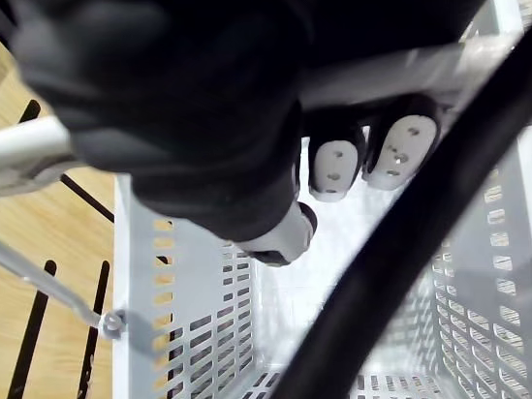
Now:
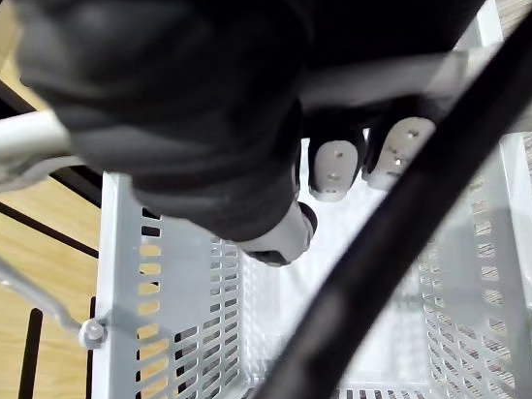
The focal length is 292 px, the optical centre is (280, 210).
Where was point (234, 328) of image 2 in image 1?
[248, 316]
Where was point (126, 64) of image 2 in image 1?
on the gripper
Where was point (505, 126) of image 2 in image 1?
on the gripper
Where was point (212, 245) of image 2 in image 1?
hidden
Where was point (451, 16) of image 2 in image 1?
on the gripper
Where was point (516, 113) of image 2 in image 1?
on the gripper
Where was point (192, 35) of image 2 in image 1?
on the gripper
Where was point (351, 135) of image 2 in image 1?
on the gripper
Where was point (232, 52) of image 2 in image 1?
on the gripper
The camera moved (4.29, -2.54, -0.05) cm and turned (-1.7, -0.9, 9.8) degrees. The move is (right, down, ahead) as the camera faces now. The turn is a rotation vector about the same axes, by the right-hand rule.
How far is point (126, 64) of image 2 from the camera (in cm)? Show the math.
In image 1: it moves with the camera, so can't triangulate
Estimated depth ≈ 4.5 cm
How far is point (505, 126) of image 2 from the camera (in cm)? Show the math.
In image 1: it moves with the camera, so can't triangulate
Estimated depth ≈ 6.0 cm
